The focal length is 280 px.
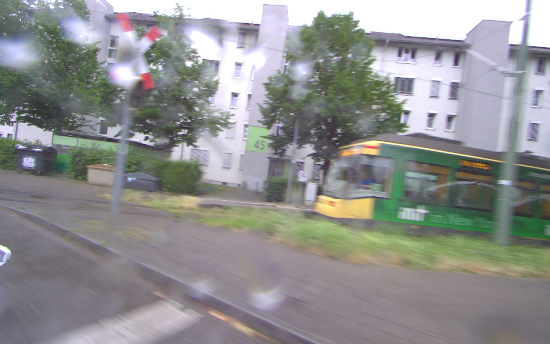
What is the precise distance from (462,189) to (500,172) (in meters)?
1.60

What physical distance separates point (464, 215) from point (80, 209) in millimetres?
11523

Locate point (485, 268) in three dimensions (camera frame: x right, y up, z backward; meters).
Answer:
(4.14, -1.69, -5.61)

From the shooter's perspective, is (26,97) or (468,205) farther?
(26,97)

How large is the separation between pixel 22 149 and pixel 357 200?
1566 centimetres

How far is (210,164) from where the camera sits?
2585 cm

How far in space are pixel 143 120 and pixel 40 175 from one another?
5704 mm

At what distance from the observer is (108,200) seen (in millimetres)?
9578

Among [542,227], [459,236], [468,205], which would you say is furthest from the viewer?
[542,227]

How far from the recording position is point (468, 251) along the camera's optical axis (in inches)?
246

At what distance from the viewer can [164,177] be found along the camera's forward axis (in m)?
14.0

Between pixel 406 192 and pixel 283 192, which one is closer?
pixel 406 192

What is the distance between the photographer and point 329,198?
954 cm

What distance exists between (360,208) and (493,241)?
4732 mm

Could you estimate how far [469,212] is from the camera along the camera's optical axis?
9.28m

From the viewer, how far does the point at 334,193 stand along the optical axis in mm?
9626

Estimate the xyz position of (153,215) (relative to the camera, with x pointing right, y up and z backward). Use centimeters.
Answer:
(-347, -97, -803)

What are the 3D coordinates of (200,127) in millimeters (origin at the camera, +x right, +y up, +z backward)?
(-4468, 2993, -16748)

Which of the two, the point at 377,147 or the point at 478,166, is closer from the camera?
the point at 377,147

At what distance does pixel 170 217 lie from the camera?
7.98m

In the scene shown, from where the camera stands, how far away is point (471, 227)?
935 centimetres

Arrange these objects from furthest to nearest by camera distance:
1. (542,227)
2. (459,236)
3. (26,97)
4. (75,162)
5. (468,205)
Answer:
(26,97) > (75,162) > (542,227) > (468,205) > (459,236)

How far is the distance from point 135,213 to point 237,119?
18.8 meters
